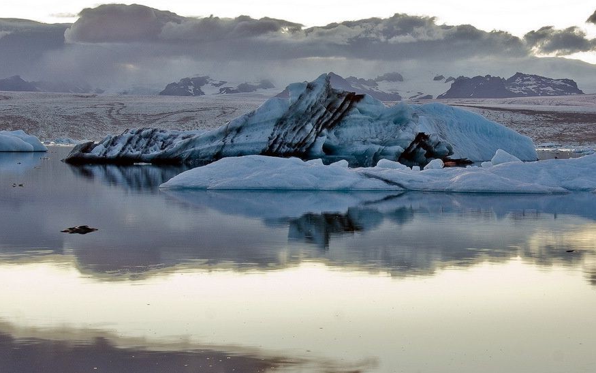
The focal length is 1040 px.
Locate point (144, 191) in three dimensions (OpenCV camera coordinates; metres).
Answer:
(-3.44, 0.11, 23.80)

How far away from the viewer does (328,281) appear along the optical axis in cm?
1045

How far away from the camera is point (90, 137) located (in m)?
75.7

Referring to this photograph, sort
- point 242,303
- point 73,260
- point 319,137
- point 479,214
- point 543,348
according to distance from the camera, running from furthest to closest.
point 319,137, point 479,214, point 73,260, point 242,303, point 543,348

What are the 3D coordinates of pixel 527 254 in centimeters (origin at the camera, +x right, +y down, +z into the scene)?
(279, 83, 1249)

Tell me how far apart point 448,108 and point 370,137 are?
327cm

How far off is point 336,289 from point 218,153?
2411 cm

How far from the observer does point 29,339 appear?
309 inches

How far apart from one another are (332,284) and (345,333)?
237 centimetres

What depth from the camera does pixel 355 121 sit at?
1335 inches

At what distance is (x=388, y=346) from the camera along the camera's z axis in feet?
24.5

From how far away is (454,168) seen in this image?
82.4 feet

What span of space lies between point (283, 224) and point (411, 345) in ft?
29.0

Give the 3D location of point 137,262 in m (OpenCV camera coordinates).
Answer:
(-1.81, 0.85, 12.06)

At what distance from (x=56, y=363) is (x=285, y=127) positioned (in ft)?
84.9

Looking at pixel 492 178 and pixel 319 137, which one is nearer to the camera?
pixel 492 178

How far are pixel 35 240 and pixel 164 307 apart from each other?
589cm

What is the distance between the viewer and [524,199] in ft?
69.2

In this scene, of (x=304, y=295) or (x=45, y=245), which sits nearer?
(x=304, y=295)

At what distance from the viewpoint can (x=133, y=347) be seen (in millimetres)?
7500

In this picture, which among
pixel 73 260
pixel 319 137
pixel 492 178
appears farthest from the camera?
pixel 319 137

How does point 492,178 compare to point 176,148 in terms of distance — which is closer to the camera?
point 492,178

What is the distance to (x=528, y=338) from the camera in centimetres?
771
